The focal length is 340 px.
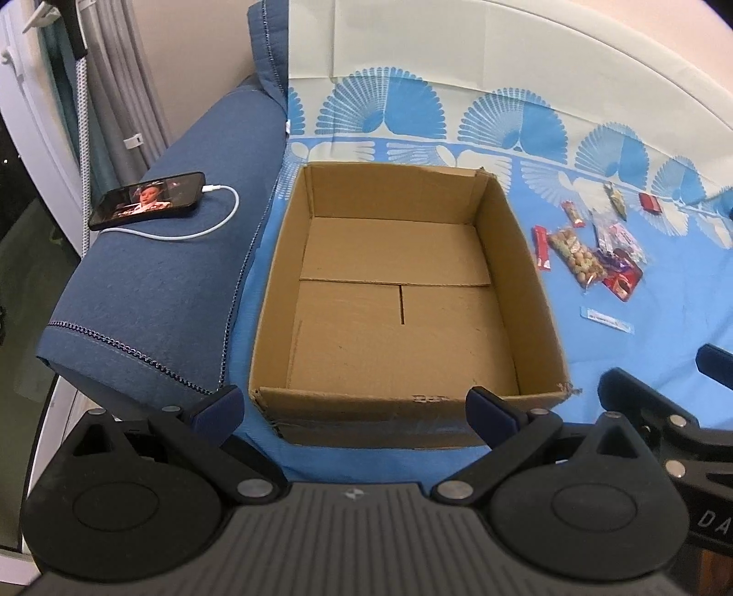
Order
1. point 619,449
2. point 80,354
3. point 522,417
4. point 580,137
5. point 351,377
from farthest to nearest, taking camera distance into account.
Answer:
point 580,137, point 351,377, point 80,354, point 522,417, point 619,449

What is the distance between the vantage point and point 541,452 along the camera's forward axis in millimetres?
73

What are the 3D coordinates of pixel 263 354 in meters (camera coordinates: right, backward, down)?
(-0.081, -0.287, 0.041)

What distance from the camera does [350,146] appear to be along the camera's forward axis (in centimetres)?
61.1

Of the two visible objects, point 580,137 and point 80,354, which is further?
point 580,137

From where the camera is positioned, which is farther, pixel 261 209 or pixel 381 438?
pixel 261 209

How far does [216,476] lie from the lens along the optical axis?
62 millimetres

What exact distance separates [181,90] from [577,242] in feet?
3.501

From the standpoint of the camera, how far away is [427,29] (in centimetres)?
48.9

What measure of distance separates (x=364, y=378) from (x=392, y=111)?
0.514 m

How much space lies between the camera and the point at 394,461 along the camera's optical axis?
0.334 metres

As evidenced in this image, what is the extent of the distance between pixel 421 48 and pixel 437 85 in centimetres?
8.4

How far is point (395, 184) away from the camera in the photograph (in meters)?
0.458

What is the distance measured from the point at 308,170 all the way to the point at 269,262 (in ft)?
0.483

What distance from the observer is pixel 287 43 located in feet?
1.693

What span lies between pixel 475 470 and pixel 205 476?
0.059m

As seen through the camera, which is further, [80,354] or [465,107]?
[465,107]

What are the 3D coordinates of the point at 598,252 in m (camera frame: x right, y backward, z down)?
(0.417, -0.479, -0.094)

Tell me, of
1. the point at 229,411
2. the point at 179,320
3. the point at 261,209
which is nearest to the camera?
the point at 229,411

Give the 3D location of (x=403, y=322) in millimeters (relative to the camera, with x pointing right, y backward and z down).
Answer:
(54, -401, 19)

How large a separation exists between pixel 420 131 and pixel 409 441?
1.842 ft

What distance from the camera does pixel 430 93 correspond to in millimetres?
568

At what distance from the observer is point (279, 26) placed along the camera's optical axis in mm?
493
